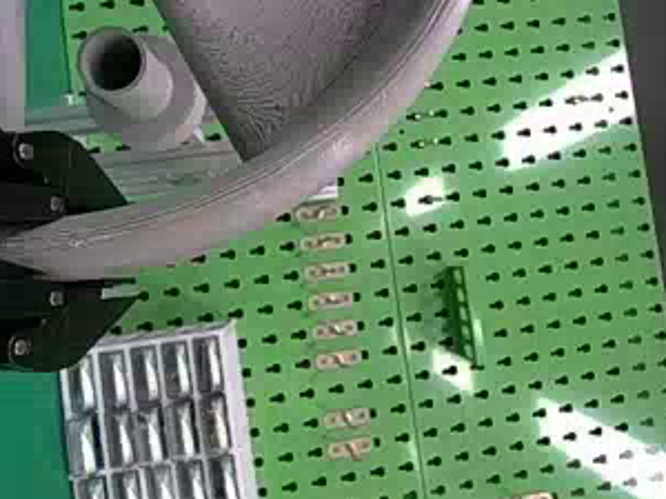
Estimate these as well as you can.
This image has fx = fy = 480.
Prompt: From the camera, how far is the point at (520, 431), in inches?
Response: 32.6 inches

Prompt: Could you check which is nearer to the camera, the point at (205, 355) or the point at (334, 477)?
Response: the point at (205, 355)

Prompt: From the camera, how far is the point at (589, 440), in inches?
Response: 33.0 inches

